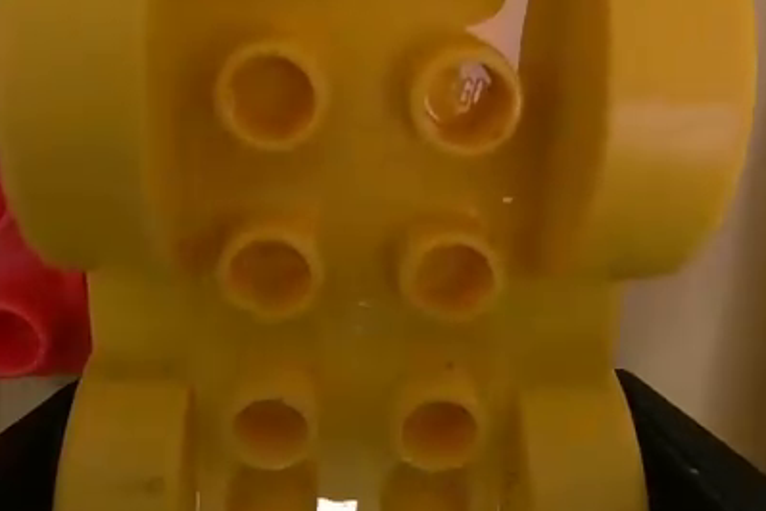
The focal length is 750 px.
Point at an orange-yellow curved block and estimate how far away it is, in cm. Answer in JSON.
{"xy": [352, 206], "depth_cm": 6.5}
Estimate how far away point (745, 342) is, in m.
0.095
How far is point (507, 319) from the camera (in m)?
0.070
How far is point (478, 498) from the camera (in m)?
0.075
